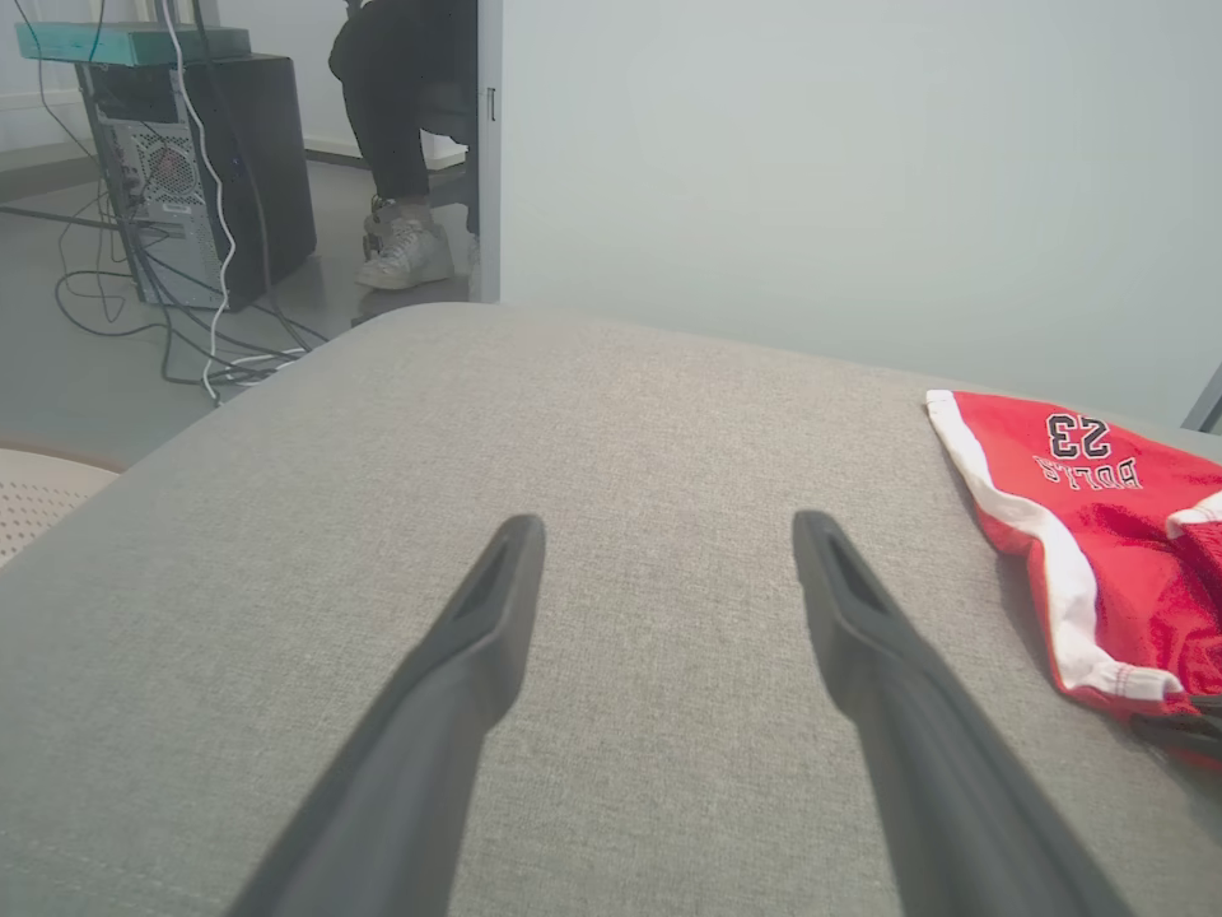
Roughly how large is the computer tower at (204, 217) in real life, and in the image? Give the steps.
Actual size ≈ 45.0 cm
Edge pixels: (185, 65), (216, 306)
Size in the image = √((216 − 185)² + (306 − 65)²) = 243 px
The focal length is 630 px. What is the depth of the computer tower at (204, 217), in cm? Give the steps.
Distance from the camera = focal length × actual size ÷ size in the image = 630 × 45.0 ÷ 243 = 116.7 cm
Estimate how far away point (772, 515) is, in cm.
32.5
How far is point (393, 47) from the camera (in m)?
1.361
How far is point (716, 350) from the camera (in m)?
0.523
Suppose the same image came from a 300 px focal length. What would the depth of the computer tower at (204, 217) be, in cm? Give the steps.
Distance from the camera = focal length × actual size ÷ size in the image = 300 × 45.0 ÷ 243 = 55.6 cm
